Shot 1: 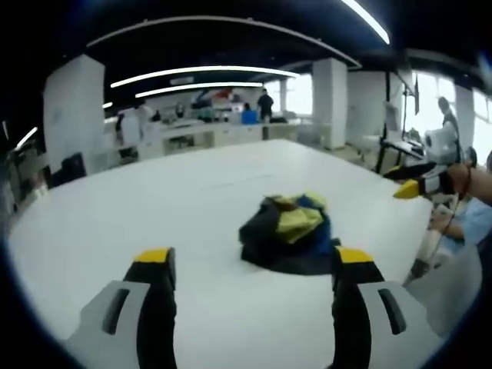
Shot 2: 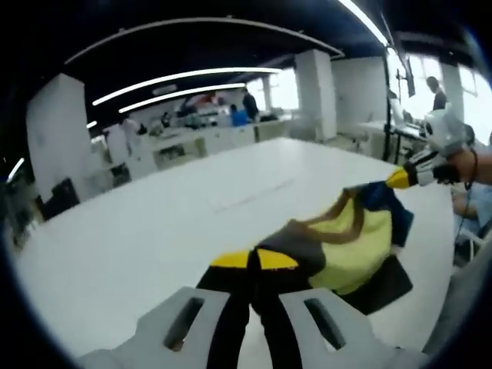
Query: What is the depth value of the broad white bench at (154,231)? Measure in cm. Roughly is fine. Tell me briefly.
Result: Maybe 38 cm.
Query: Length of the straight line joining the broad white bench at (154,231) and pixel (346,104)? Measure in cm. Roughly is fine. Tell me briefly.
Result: Just about 522 cm.
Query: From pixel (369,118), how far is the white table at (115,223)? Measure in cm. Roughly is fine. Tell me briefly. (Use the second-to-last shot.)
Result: About 526 cm apart.
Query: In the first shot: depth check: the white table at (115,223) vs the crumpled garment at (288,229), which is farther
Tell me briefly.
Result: Farther: the white table
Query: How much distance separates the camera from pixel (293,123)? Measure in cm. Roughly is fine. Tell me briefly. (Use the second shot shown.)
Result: Somewhere near 288 cm.
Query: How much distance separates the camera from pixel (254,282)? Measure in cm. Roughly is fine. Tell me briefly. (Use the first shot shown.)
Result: Depth: 23 cm.
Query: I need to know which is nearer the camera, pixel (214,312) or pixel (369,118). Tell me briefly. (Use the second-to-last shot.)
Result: Should be pixel (214,312).
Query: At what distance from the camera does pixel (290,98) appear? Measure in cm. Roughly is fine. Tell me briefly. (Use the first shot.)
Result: Approximately 526 cm.
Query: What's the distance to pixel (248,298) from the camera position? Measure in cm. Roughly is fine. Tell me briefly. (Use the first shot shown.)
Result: Around 21 cm.
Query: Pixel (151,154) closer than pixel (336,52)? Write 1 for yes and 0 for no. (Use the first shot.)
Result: 1
